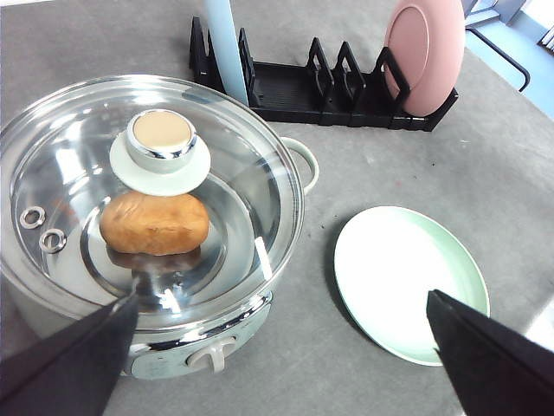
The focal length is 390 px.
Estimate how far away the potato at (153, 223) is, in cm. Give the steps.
Real size ~ 9.2 cm
Endpoints: (101, 220), (208, 227)
Size in the image = sqrt((208 - 101)**2 + (227 - 220)**2) = 107 px
Distance = focal length * real size / size in the image = 390 * 9.2 / 107 = 33.5 cm
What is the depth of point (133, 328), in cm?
10.6
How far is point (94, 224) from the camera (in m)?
0.39
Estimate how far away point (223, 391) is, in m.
0.37
